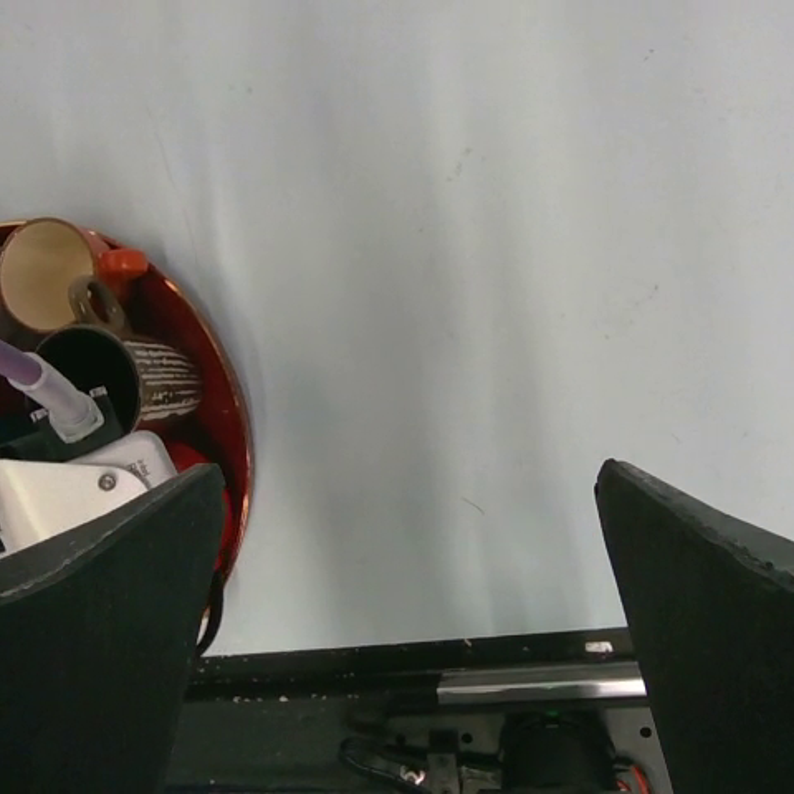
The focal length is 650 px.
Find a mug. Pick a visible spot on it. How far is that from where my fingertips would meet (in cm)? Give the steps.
Where the fingertips would meet: at (409, 474), depth ≈ 14.9 cm
Mug: at (48, 252), depth ≈ 36.5 cm
Ahead = object depth − fingertip depth = 36.5 − 14.9 = 21.6 cm
Right of the fingertips ≈ -20.7 cm
Down from the fingertips ≈ -10.2 cm
Distance = √(ahead² + right² + down²) = √(21.6² + (-20.7)² + (-10.2)²) = 31.6 cm
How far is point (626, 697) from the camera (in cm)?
36.1
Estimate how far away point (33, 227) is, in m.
0.360
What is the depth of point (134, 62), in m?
0.404
